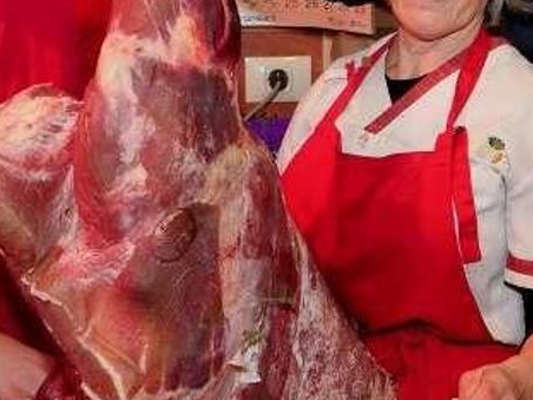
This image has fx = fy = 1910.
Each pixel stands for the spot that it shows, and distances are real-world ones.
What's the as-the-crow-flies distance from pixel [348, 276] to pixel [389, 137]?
0.16m

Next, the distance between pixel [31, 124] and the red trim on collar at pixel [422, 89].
0.48m

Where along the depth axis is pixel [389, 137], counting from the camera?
2.03m

